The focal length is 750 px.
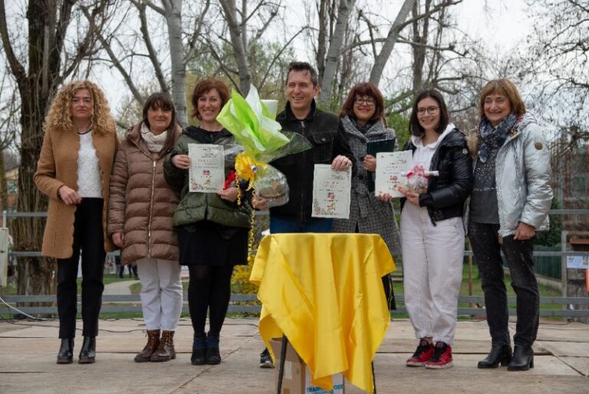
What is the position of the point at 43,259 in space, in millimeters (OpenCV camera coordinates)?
(-3150, 779, 9461)

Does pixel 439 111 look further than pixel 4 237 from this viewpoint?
No

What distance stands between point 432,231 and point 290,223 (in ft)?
3.07

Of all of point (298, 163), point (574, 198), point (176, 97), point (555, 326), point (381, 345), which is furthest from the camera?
point (574, 198)

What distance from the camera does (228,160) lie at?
4918mm

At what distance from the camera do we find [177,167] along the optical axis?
4957 mm

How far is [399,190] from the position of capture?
482 centimetres

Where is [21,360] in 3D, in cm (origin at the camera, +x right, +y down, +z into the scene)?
(-195, 117, 539)

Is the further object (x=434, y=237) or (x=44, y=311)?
(x=44, y=311)

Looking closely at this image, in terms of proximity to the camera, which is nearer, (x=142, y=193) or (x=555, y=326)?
(x=142, y=193)

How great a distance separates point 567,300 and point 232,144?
14.6 feet

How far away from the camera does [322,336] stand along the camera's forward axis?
3572 mm

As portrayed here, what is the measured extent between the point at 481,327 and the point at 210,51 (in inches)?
431

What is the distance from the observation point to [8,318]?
8852 mm

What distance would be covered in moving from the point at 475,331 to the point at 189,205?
3.30 meters

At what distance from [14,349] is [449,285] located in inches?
135

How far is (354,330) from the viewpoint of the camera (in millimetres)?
3654

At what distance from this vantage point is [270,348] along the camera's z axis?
4008 mm

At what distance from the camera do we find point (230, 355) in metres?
5.58

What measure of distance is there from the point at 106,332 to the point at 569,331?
171 inches

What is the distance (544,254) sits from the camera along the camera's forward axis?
26.2 ft

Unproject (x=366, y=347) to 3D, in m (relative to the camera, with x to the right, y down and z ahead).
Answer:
(0.35, 0.72, 3.62)

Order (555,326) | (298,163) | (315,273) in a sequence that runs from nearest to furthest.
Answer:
(315,273) < (298,163) < (555,326)
